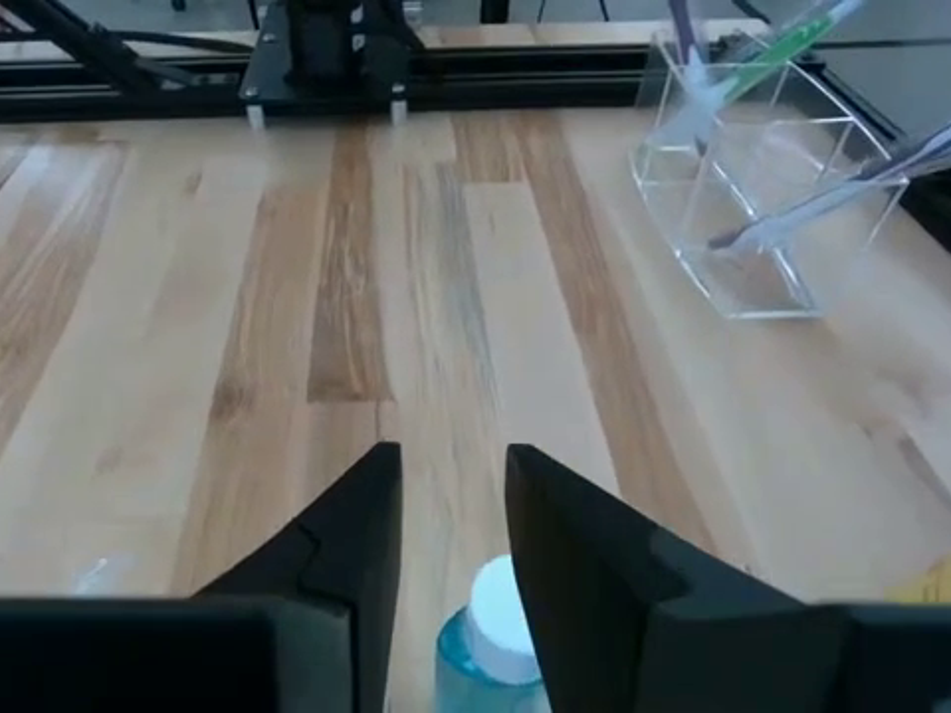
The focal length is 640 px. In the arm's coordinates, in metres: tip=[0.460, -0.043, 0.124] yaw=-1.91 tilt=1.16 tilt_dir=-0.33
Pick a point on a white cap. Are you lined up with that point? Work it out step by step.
White cap: pixel (496, 630)
Spot straight below the gripper: (441, 639)
Gap right in the image ~ 0.011 m
Gap up in the image ~ -0.008 m
Image right, in the arm's axes = (cos(yaw), sin(yaw)) = (cos(-1.91), sin(-1.91)) = (-0.333, -0.943)
Image up, in the arm's axes = (-sin(yaw), cos(yaw)) = (0.943, -0.333)
Move = gap right * image right + gap up * image up = 0.011 * (-0.333, -0.943) + (-0.008) * (0.943, -0.333) = (-0.011, -0.008) m
Goal = tip + move = (0.460, -0.043) + (-0.011, -0.008) = (0.449, -0.051) m
Distance to move = sqrt((-0.011)**2 + (-0.008)**2) = 0.014 m
Lined up (within 0.02 m)? 0.014 < 0.02, so yes
